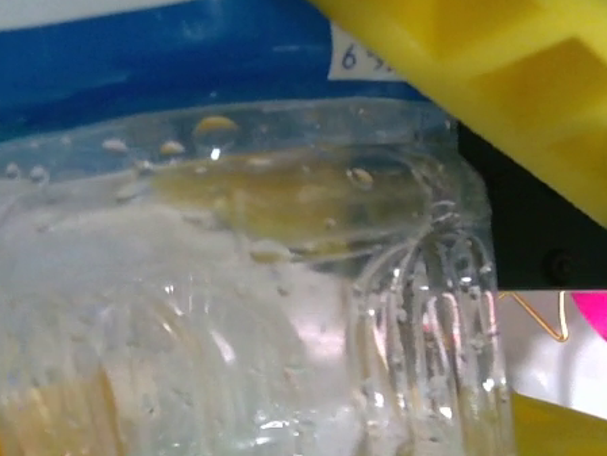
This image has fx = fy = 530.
Would you say the spot at (361, 31) sits under 8.5 cm away from the camera? (yes/no) Answer: yes
What's the extra depth of the spot at (536, 433) beyond the spot at (552, 130)? No need to be exact. Answer in a sentence. Answer: The spot at (536, 433) is farther from the camera than the spot at (552, 130) by 3 cm.
Judging from the image, how far is the spot at (552, 130) from the spot at (536, 433)? No need to be exact. Reply in plain English. Answer: Straight-line distance, the spot at (552, 130) to the spot at (536, 433): 5 cm.
At what distance from the camera does the spot at (517, 218) appear? No need to be exact. Tell me briefly. Answer: The depth at the spot at (517, 218) is 10 cm.
